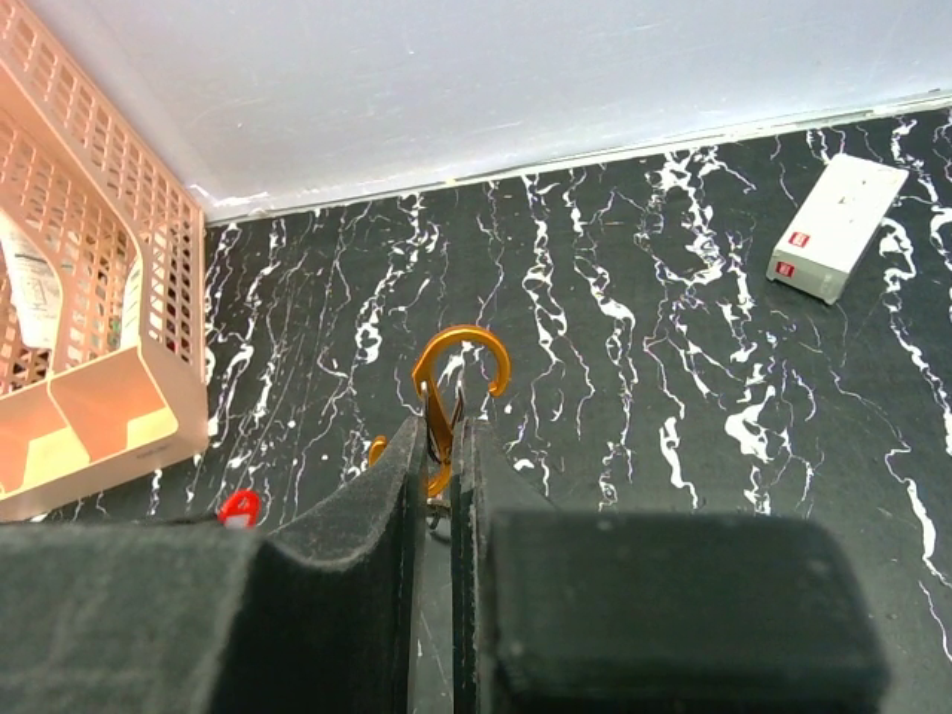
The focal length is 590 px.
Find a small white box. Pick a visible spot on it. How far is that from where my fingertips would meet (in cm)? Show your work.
Where the fingertips would meet: at (445, 428), depth ≈ 14.9 cm
Small white box: at (821, 246), depth ≈ 42.6 cm
Forward = object depth - fingertip depth = 42.6 - 14.9 = 27.7 cm
Right of the fingertips ≈ 26.1 cm
Down from the fingertips ≈ -10.2 cm
Distance = √(forward² + right² + down²) = √(27.7² + 26.1² + (-10.2)²) = 39.4 cm
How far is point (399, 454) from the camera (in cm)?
11.2
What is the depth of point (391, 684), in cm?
7.7
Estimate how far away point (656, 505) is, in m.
0.399
